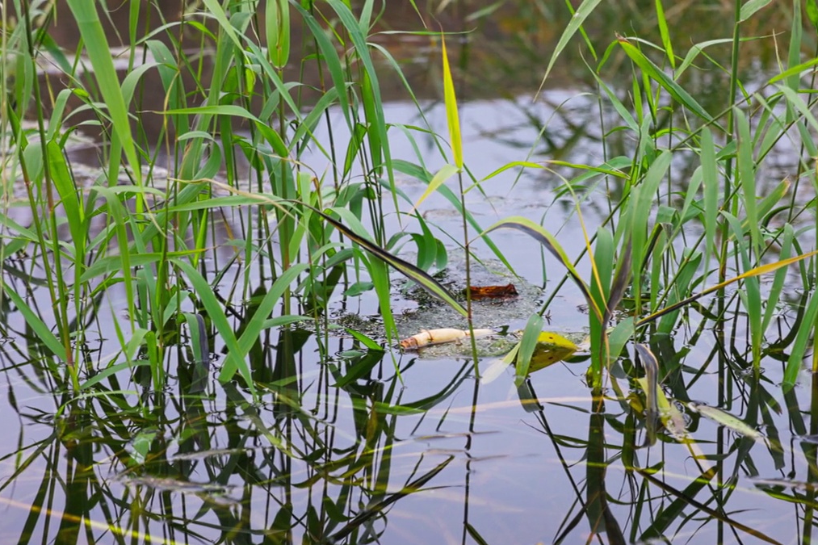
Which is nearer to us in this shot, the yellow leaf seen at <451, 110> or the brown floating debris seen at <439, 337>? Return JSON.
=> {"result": "yellow leaf"}
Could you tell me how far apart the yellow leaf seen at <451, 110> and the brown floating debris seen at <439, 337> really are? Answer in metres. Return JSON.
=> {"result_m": 0.43}
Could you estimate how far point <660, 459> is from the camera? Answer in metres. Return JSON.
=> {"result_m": 1.63}
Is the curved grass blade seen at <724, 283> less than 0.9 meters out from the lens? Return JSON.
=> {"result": false}
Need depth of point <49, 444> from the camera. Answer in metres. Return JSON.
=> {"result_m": 1.65}
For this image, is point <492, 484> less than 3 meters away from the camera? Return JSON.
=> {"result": true}
